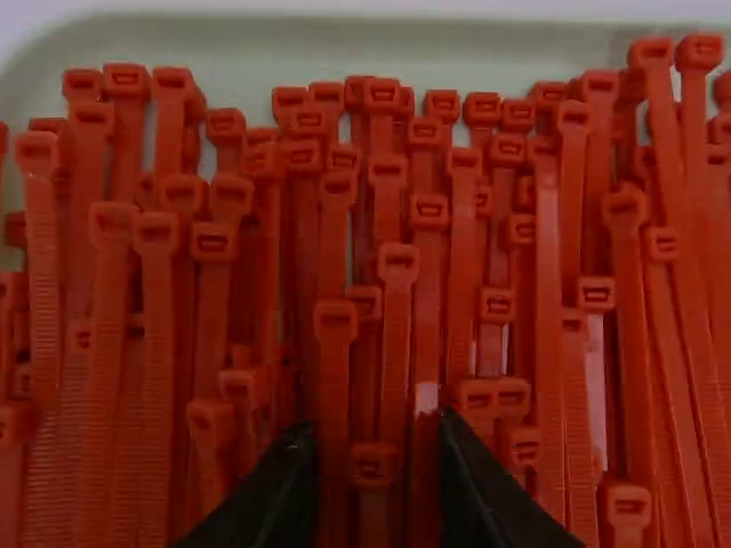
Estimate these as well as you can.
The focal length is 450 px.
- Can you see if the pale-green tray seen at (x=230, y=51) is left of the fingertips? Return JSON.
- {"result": true}
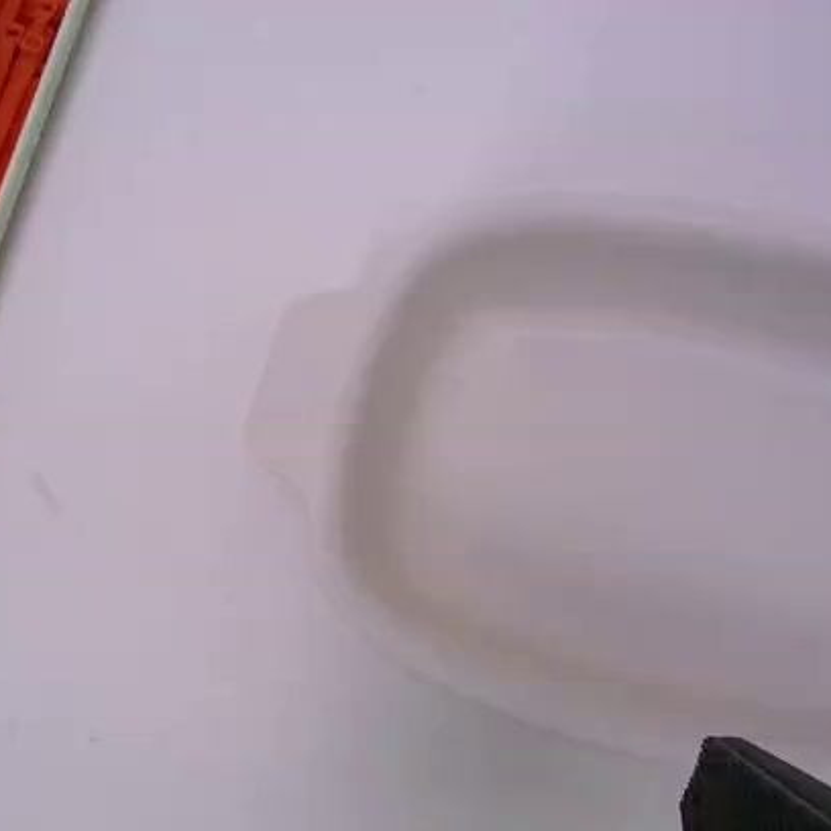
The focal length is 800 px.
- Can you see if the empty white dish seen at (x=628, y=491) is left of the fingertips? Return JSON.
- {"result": false}
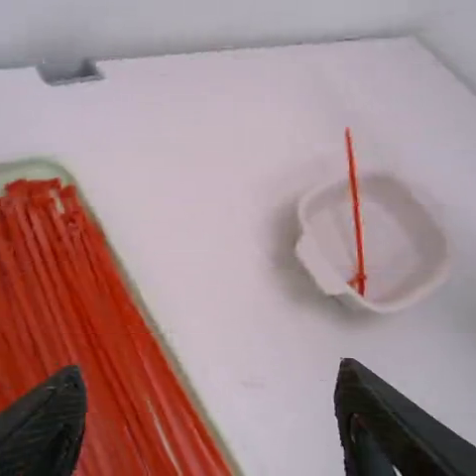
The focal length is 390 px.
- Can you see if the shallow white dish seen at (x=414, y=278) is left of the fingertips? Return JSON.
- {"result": false}
